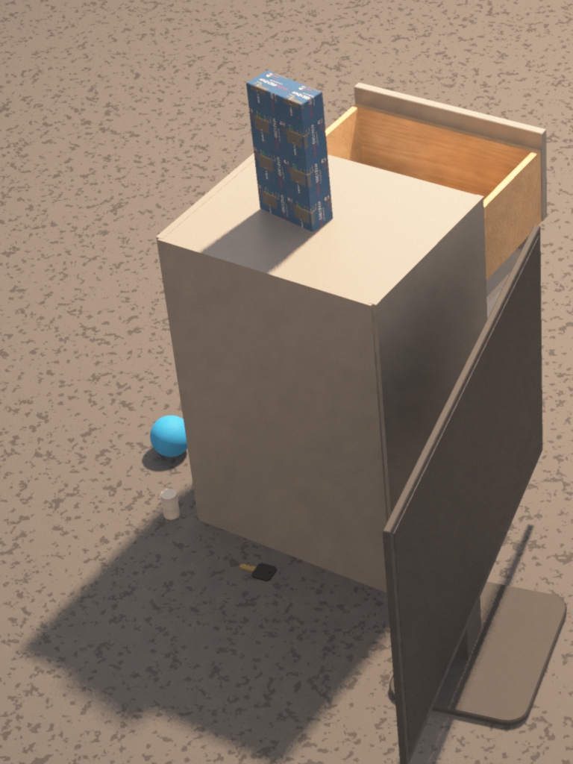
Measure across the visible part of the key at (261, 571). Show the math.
True size ~ 4.5 cm
Opposite edges: (240, 566), (273, 574)
Size in the image = sqrt((273 - 240)**2 + (574 - 566)**2) = 34 px
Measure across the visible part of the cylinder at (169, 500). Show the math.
True size ~ 4.0 cm
Opposite edges: (167, 489), (172, 518)
Size in the image = sqrt((172 - 167)**2 + (518 - 489)**2) = 29 px
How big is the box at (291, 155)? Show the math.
True size ~ 18.0 cm
Opposite edges: (282, 76), (299, 225)
Size in the image = sqrt((299 - 282)**2 + (225 - 76)**2) = 150 px
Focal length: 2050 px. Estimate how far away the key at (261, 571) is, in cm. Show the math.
Distance from the camera = focal length * true size / size in the image = 2050 * 4.5 / 34 = 271.3 cm
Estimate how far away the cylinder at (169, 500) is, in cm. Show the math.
Distance from the camera = focal length * true size / size in the image = 2050 * 4.0 / 29 = 282.8 cm
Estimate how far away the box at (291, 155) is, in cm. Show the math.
Distance from the camera = focal length * true size / size in the image = 2050 * 18.0 / 150 = 246.0 cm
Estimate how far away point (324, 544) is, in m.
2.576
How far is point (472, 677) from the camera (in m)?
2.419
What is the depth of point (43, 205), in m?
3.344
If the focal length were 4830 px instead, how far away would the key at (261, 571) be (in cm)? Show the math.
Distance from the camera = focal length * true size / size in the image = 4830 * 4.5 / 34 = 639.3 cm
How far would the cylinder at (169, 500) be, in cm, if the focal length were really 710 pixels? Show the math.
Distance from the camera = focal length * true size / size in the image = 710 * 4.0 / 29 = 97.9 cm
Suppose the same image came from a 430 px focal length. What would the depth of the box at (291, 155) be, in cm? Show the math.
Distance from the camera = focal length * true size / size in the image = 430 * 18.0 / 150 = 51.6 cm
